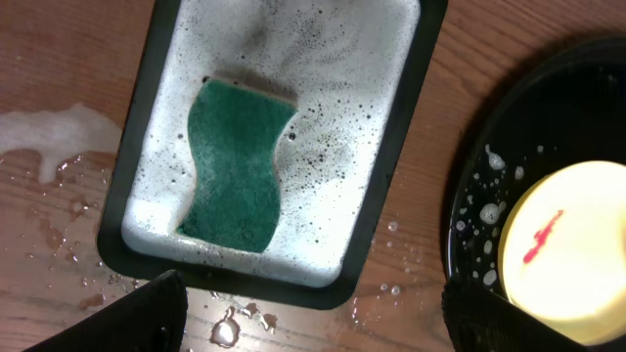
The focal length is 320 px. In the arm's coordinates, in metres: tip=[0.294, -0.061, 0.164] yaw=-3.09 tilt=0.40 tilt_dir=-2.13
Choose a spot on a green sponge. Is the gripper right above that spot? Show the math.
Green sponge: pixel (238, 118)
Spot straight below the gripper: (267, 198)
Offset right in the image ≈ -0.019 m
Offset up in the image ≈ 0.056 m
Image right, in the arm's axes = (cos(yaw), sin(yaw)) = (cos(-3.09), sin(-3.09)) = (-0.999, -0.052)
Image up, in the arm's axes = (-sin(yaw), cos(yaw)) = (0.052, -0.999)
Move = offset right × image right + offset up × image up = -0.019 × (-0.999, -0.052) + 0.056 × (0.052, -0.999) = (0.022, -0.055) m
Target = tip + move = (0.294, -0.061) + (0.022, -0.055) = (0.316, -0.116) m
Distance to move = √(0.022² + (-0.055)²) = 0.059 m
Lined up (within 0.02 m)? 0.059 ≥ 0.02, so no
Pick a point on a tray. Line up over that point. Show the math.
Tray: pixel (350, 77)
Spot straight below the gripper: (267, 198)
Offset right in the image ≈ 0.069 m
Offset up in the image ≈ 0.092 m
Image right, in the arm's axes = (cos(yaw), sin(yaw)) = (cos(-3.09), sin(-3.09)) = (-0.999, -0.052)
Image up, in the arm's axes = (-sin(yaw), cos(yaw)) = (0.052, -0.999)
Move = offset right × image right + offset up × image up = 0.069 × (-0.999, -0.052) + 0.092 × (0.052, -0.999) = (-0.064, -0.095) m
Target = tip + move = (0.294, -0.061) + (-0.064, -0.095) = (0.230, -0.156) m
Distance to move = √((-0.064)² + (-0.095)²) = 0.115 m
Lined up before the move (within 0.02 m)? 0.115 ≥ 0.02, so no
